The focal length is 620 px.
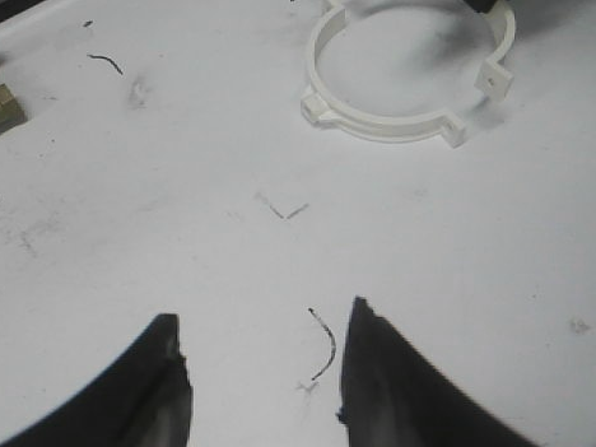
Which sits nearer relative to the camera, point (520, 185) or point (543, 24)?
point (520, 185)

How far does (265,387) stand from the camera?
0.345 meters

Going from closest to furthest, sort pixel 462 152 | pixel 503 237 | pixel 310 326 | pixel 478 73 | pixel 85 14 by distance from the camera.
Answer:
pixel 310 326, pixel 503 237, pixel 462 152, pixel 478 73, pixel 85 14

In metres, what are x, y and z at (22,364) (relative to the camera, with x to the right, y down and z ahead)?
(-0.158, 0.081, 0.354)

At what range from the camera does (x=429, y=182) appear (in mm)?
404

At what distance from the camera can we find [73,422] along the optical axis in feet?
0.261

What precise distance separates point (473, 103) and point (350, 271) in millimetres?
152

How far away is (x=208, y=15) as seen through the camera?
0.479m

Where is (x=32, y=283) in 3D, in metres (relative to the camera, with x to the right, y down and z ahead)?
(-0.162, 0.037, 0.377)

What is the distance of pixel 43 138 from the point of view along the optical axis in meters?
0.429

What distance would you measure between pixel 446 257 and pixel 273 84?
17.4cm

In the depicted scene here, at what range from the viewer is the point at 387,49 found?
457 mm

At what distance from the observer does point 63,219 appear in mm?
398

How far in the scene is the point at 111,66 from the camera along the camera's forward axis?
0.458 meters

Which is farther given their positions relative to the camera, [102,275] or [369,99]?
[369,99]

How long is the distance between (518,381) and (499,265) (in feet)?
0.223

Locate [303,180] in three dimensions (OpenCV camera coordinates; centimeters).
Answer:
(0.4, -2.8, 40.8)

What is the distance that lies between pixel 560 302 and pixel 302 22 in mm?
268

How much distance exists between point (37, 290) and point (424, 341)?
231 mm

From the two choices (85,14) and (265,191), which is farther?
(85,14)

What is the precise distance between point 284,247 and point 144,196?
0.100m

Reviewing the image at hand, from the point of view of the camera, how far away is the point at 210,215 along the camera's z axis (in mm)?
397

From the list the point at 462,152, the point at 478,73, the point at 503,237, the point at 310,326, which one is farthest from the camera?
the point at 478,73
